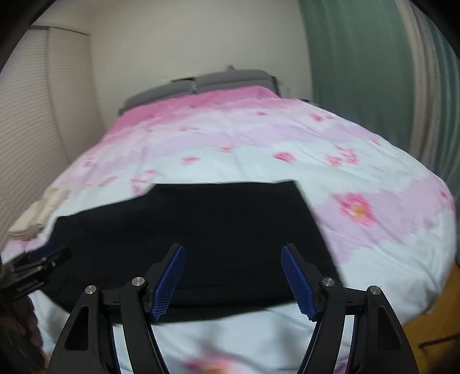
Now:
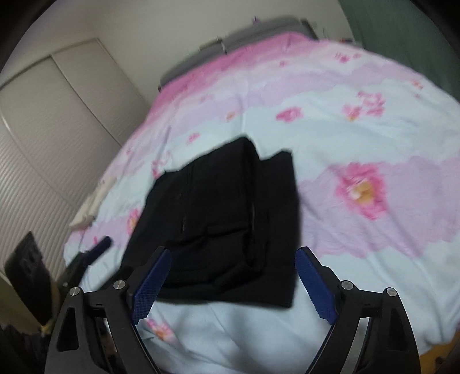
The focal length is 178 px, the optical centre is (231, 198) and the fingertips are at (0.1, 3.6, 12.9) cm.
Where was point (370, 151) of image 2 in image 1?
[355, 186]
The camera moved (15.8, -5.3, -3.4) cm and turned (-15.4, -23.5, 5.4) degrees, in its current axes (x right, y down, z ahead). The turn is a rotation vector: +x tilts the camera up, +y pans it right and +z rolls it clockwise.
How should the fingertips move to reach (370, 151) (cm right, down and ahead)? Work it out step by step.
Match in image 1: (355, 186)
Lens distortion: too large to triangulate
Depth ≈ 19.7 cm
Right of the camera ≈ 20.7 cm
Down from the camera ≈ -7.0 cm
Offset = (right, down, depth) − fingertips = (20.7, -7.0, 19.7) − (0.1, 3.6, 12.9) = (20.6, -10.6, 6.8) cm
Would closing now pinch that exact spot? no
